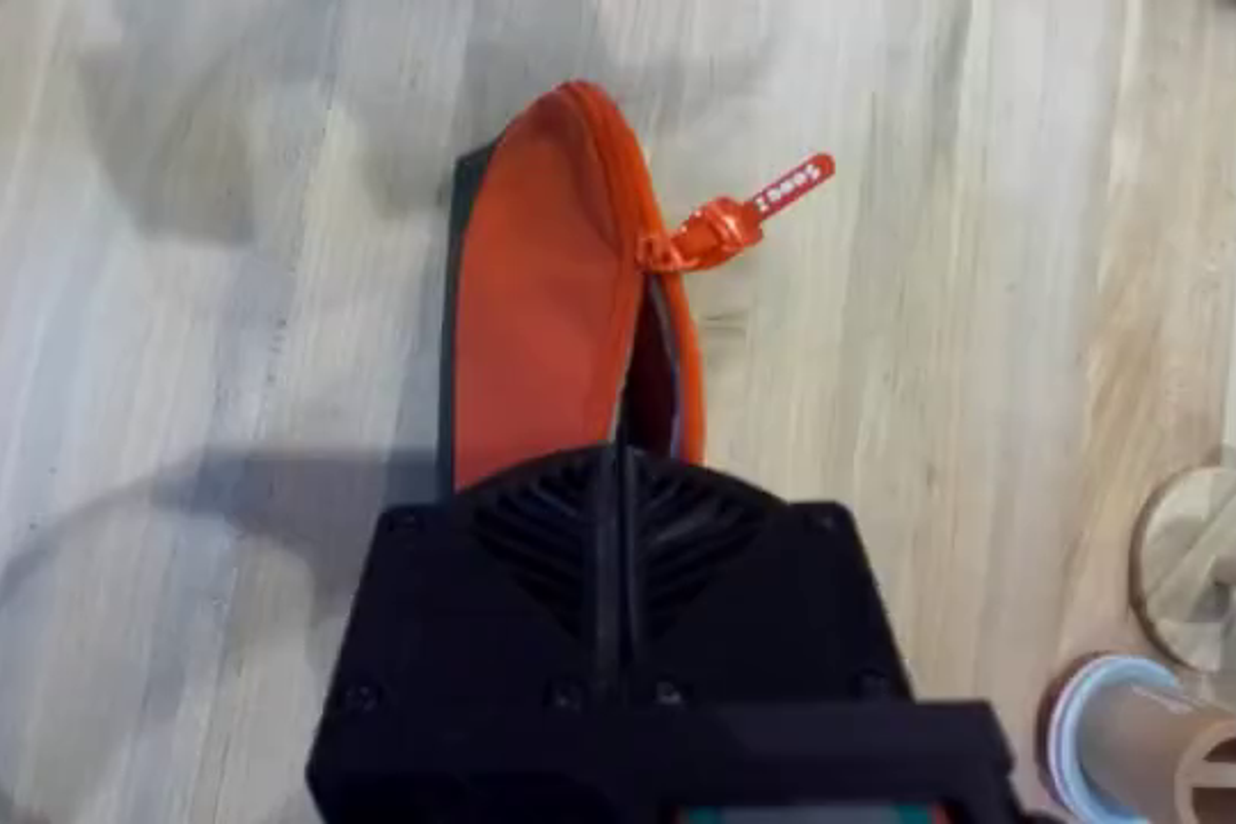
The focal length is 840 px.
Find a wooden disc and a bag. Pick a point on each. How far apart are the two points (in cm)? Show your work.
Wooden disc: at (1209, 516), depth ≈ 41.5 cm
Bag: at (568, 323), depth ≈ 25.1 cm
Offset in the image plane ≈ 32.1 cm
Depth offset = 41.5 - 25.1 = 16.4 cm
Straight-line distance = sqrt(offset in the image plane^2 + depth offset^2) = sqrt(32.1^2 + 16.4^2) = 36.0 cm
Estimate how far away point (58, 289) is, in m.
0.289
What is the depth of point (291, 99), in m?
0.313
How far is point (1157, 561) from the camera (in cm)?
40.6
